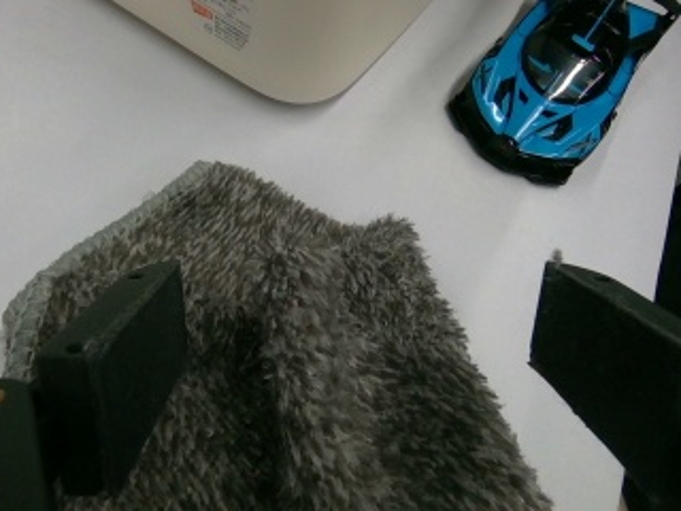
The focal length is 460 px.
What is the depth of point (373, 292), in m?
0.133
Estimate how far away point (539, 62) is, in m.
0.221
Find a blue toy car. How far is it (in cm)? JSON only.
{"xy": [533, 107], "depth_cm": 21.0}
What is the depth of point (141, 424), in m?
0.075
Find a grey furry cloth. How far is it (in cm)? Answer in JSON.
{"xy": [333, 414], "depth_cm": 9.4}
